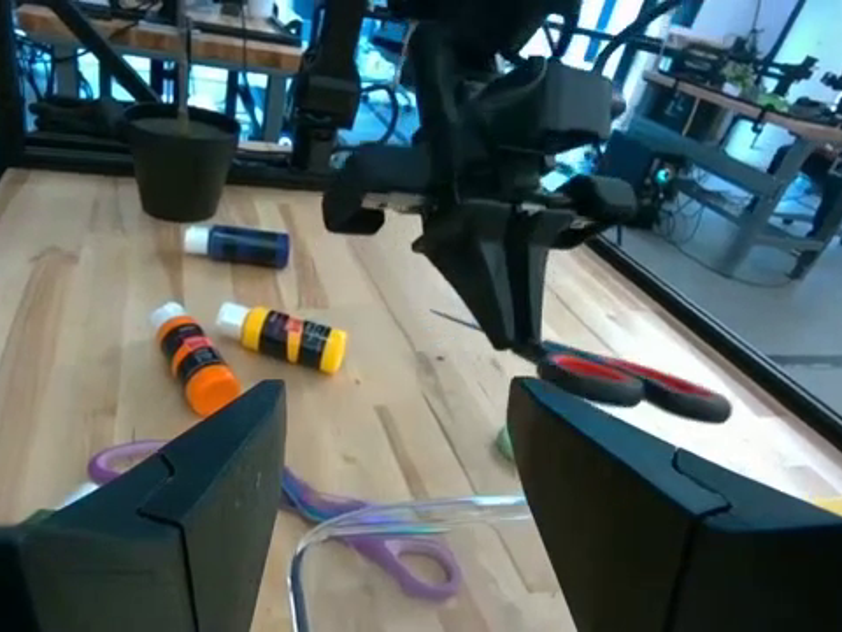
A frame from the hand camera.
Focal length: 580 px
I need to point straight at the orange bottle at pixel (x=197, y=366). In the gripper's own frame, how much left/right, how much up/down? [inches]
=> 4.6 in to the left and 4.3 in down
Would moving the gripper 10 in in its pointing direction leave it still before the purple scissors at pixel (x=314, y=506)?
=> nope
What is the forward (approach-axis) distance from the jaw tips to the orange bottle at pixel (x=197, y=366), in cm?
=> 24.4 cm
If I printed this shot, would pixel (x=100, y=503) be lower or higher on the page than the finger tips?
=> lower
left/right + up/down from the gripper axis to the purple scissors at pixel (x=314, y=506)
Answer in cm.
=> 3.6 cm to the left and 16.7 cm down
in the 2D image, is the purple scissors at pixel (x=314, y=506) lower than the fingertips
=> yep
